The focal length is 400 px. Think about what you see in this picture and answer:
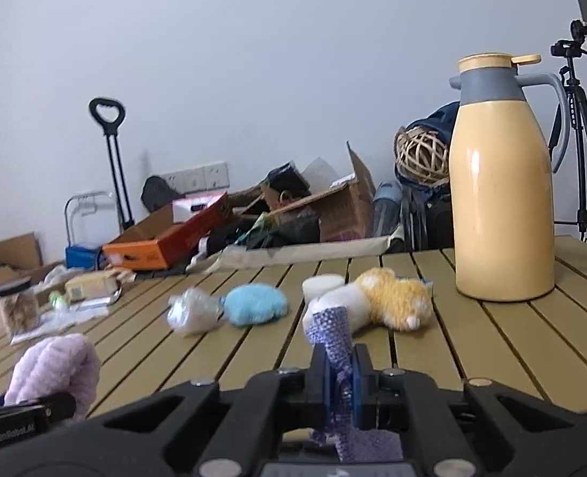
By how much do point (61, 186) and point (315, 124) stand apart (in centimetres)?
110.1

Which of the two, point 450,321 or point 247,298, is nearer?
point 450,321

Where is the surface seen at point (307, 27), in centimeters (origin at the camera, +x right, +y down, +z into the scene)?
(3.0, -73.6, 125.4)

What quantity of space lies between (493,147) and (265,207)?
875 mm

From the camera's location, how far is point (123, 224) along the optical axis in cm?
120.2

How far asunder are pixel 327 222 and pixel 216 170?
60.4 cm

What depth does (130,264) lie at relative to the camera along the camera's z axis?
97.2 cm

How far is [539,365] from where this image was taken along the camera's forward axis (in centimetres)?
29.7

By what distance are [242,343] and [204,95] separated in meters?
1.124

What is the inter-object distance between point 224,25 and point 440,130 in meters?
0.850

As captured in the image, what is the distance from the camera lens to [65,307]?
0.721m

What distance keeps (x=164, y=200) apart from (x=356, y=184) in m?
0.705

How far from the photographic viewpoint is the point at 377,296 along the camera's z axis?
0.433 metres

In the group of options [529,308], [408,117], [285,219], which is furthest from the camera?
[408,117]

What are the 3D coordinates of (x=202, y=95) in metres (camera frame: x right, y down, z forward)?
(-0.337, -0.514, 1.357)

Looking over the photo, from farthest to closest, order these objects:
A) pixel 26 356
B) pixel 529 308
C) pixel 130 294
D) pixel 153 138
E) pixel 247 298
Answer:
pixel 153 138 > pixel 130 294 > pixel 247 298 > pixel 529 308 > pixel 26 356

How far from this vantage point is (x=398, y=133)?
3.972 feet

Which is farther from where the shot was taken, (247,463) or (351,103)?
(351,103)

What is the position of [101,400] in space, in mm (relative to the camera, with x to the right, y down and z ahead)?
(-209, 167, 366)

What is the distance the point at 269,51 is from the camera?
1.292 metres

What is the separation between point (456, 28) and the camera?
1.167 metres

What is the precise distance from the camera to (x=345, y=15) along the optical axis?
48.20 inches

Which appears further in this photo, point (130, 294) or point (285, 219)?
point (285, 219)
